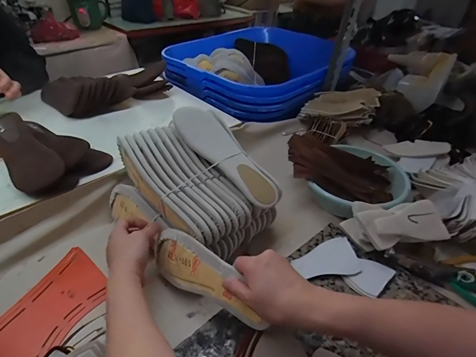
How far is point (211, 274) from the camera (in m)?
0.426
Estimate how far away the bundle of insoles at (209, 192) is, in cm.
52.7
